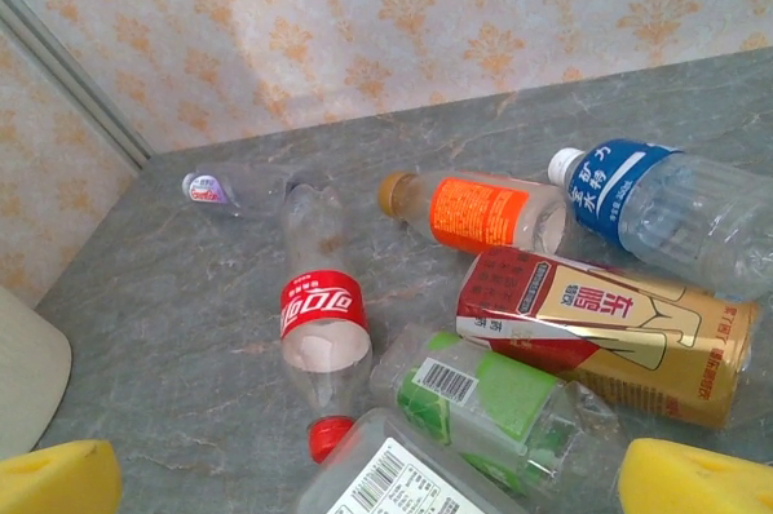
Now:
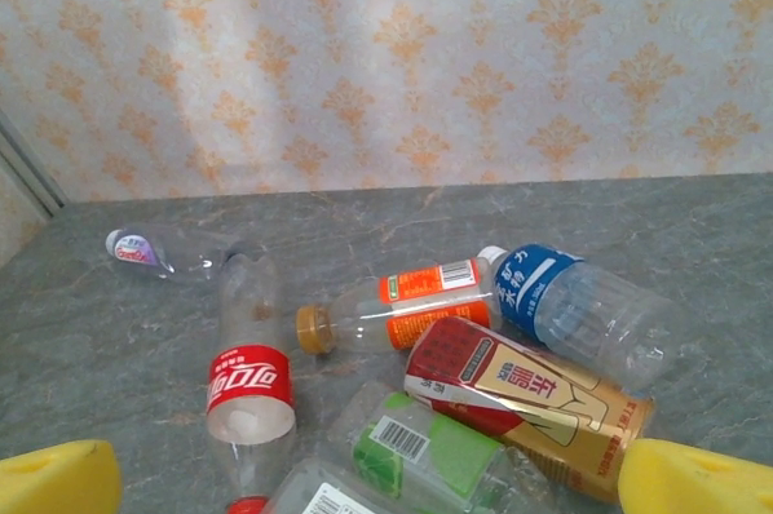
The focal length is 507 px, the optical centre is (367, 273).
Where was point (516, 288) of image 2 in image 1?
[596, 190]
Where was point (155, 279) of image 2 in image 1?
[230, 218]
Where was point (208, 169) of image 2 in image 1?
[274, 105]
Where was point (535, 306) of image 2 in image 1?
[620, 209]
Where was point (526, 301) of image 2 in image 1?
[609, 204]
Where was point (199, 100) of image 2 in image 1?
[255, 30]
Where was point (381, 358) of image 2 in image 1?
[449, 278]
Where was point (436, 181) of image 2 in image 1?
[511, 86]
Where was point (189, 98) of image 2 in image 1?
[245, 30]
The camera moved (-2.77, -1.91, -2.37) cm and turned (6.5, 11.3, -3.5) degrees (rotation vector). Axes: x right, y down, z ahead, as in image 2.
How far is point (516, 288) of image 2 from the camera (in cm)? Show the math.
Same point in image 1: (596, 190)
Lens distortion: small
Without the rotation = (596, 190) rotated by (-6.5, -11.3, 3.5) degrees = (485, 262)
Disparity in x = 485 − 516 = -31 px
Pixels from centre = 485 − 367 = 118 px
Depth = (focal length × move right − pixels from centre × move ahead) ÷ disparity = (507 × (-2.77) − 118 × (-2.37)) ÷ (-31) = (-1404.39 − (-279.66)) ÷ (-31) = -1124.73 ÷ (-31) = 36.3 cm
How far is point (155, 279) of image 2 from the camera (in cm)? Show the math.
Same point in image 1: (230, 218)
Lens distortion: small
Without the rotation = (230, 218) rotated by (-6.5, -11.3, 3.5) degrees = (119, 262)
Disparity in x = 119 − 155 = -36 px
Pixels from centre = 119 − 367 = -248 px
Depth = (focal length × move right − pixels from centre × move ahead) ÷ disparity = (507 × (-2.77) − (-248) × (-2.37)) ÷ (-36) = (-1404.39 − 587.76) ÷ (-36) = -1992.15 ÷ (-36) = 55.3 cm
